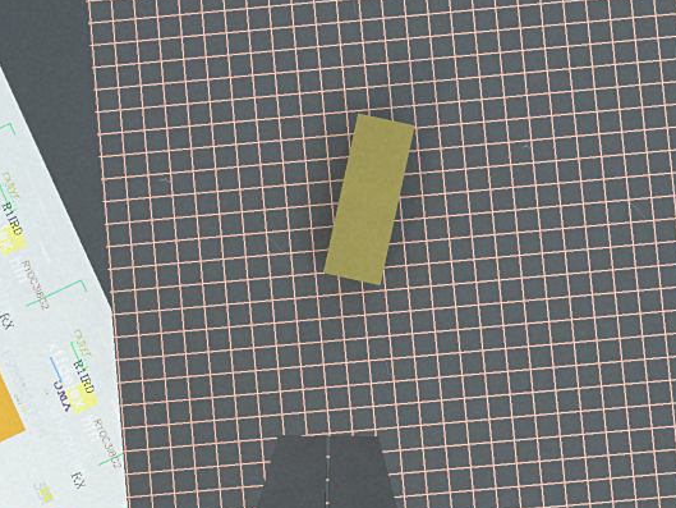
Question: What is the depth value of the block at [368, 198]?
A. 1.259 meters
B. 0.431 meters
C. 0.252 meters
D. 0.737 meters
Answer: B. 0.431 meters

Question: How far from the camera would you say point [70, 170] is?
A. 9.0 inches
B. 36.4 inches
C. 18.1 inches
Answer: C. 18.1 inches

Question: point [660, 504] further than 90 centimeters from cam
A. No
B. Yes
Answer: A. No

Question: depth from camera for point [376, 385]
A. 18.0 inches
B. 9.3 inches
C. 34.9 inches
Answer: A. 18.0 inches

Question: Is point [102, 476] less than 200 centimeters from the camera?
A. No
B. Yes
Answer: B. Yes

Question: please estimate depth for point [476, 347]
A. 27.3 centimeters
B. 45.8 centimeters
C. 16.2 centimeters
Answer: B. 45.8 centimeters

